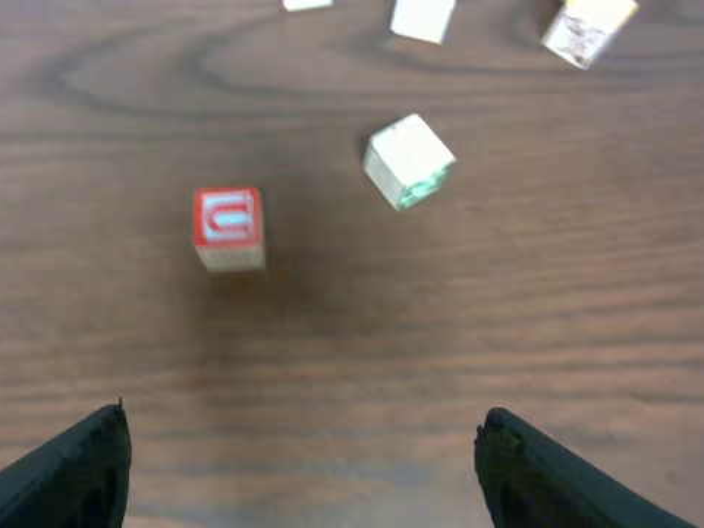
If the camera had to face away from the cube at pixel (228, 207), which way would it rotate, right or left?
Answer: right
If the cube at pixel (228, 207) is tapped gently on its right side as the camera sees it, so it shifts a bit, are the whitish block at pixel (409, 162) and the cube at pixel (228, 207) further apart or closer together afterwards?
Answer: further apart
